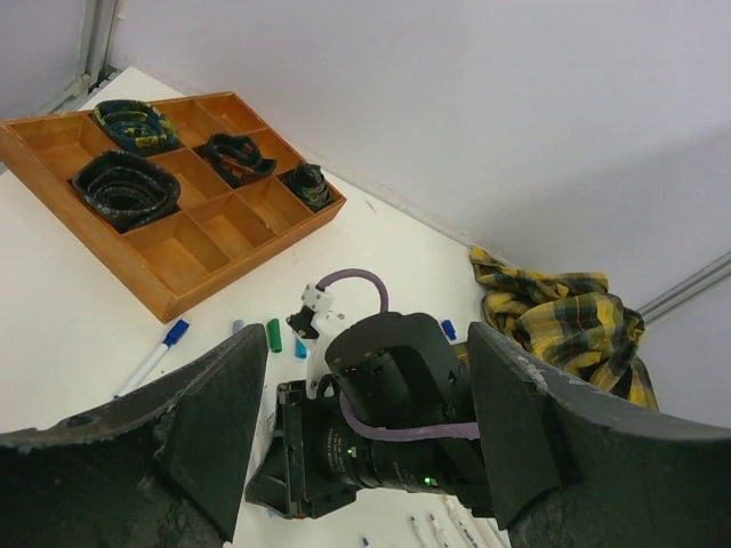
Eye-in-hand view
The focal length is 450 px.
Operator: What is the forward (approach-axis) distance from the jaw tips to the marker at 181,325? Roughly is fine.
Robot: ~17 centimeters
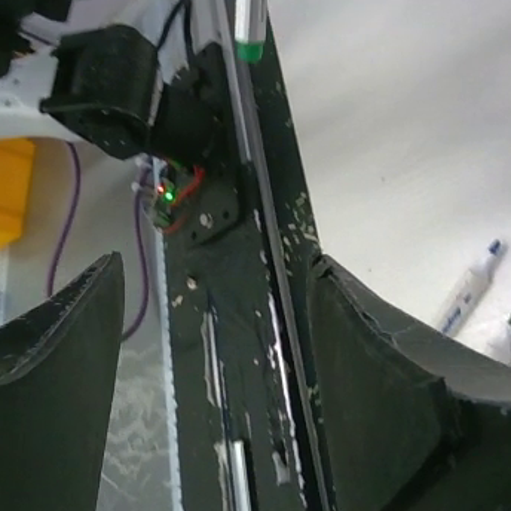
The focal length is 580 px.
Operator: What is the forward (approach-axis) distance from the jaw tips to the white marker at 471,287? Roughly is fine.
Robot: ~7 centimeters
